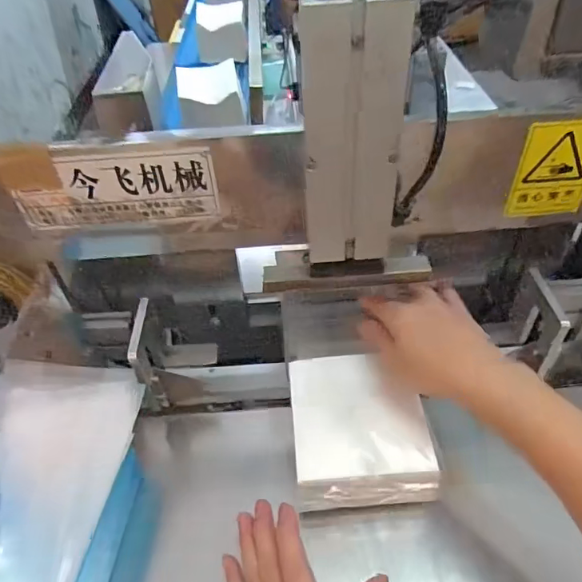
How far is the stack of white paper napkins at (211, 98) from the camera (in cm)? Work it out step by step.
Edge pixels: (206, 66), (215, 127)
Physical size ~ 12.0 cm
Size in pixels = sqrt((215 - 206)**2 + (127 - 66)**2) = 62 px
Focal length ~ 480 px
Depth = focal length * physical size / size in pixels = 480 * 12.0 / 62 = 92.9 cm
